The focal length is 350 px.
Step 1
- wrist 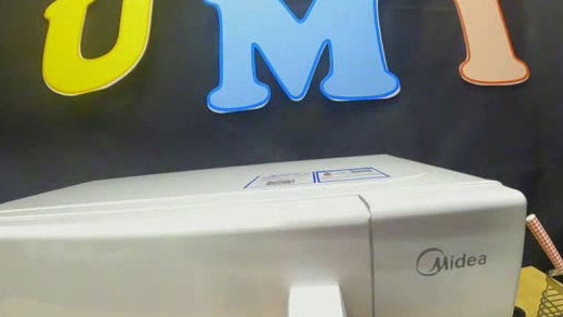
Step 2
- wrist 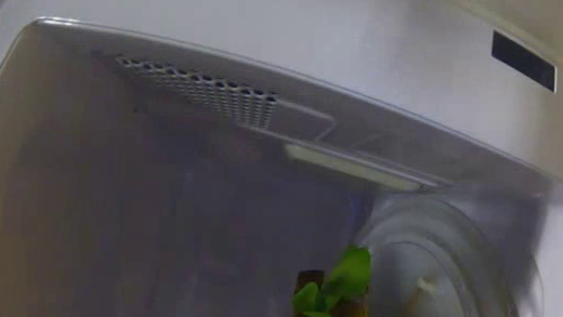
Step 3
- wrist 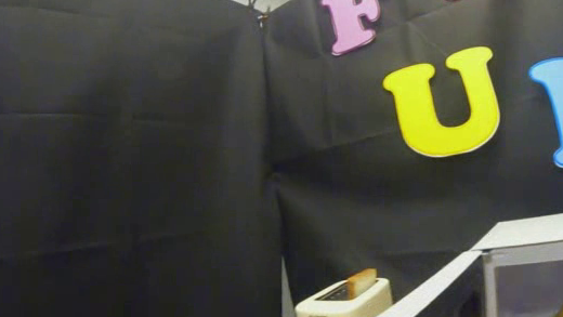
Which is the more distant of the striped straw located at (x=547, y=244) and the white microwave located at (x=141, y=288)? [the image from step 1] the striped straw
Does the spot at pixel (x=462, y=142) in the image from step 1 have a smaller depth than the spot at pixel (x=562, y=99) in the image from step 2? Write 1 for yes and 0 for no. 0
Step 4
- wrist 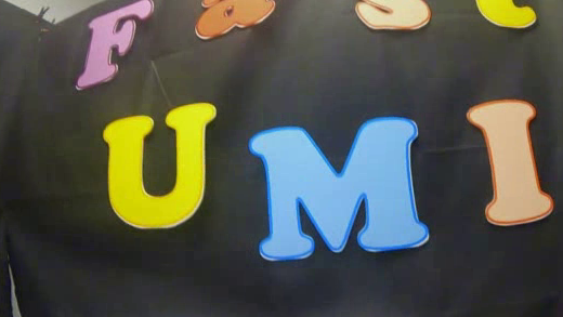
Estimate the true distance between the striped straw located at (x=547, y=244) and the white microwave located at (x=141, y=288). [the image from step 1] 37.5 centimeters
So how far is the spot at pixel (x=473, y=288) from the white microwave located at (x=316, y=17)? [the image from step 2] 12.9 centimeters
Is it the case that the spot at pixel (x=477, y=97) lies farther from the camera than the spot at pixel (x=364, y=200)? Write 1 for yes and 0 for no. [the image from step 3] 0
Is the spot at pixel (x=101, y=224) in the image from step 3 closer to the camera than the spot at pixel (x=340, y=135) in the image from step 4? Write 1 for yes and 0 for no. 0
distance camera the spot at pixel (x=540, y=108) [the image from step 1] 52.6 centimeters
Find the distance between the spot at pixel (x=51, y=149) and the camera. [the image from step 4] 88.8 centimeters
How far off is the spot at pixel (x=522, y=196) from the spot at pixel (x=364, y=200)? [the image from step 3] 44.9 centimeters
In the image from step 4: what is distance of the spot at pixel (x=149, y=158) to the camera 79.3 centimeters
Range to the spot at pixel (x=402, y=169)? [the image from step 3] 91.8 centimeters
